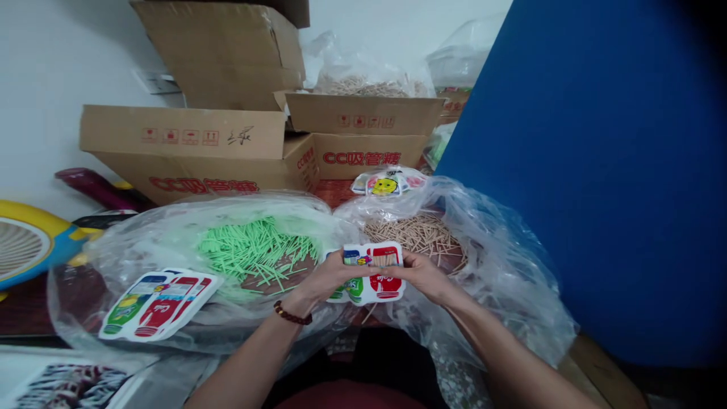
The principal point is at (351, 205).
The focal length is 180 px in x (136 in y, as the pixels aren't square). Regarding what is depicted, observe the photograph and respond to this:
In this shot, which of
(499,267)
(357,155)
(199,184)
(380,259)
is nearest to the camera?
(380,259)

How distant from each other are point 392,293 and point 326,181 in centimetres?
62.4

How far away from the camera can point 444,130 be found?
65.2 cm

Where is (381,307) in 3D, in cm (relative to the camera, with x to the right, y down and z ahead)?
(5.9, 26.8, 35.2)

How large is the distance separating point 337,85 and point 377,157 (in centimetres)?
31.7

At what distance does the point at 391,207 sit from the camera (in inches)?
19.91

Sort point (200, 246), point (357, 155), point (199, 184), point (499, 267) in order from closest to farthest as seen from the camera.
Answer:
point (499, 267)
point (200, 246)
point (199, 184)
point (357, 155)

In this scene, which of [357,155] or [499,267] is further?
[357,155]

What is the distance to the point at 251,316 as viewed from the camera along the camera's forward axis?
322 mm

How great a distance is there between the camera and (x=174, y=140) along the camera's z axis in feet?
1.335

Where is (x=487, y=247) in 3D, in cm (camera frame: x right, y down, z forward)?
(32.5, 13.4, 42.9)

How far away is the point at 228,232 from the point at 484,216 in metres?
0.653

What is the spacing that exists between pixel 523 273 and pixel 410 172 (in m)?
0.463

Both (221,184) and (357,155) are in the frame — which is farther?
(357,155)

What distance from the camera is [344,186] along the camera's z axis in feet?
2.493

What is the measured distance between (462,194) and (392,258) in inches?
11.92

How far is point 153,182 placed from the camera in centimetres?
49.1

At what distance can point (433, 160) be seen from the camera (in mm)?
725

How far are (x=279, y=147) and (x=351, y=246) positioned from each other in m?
0.328

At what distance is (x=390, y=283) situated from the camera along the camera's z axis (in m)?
0.295

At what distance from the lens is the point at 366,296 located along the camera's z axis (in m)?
0.295

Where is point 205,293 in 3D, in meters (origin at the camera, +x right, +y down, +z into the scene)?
(-0.292, 0.234, 0.355)

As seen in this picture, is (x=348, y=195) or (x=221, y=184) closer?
(x=221, y=184)
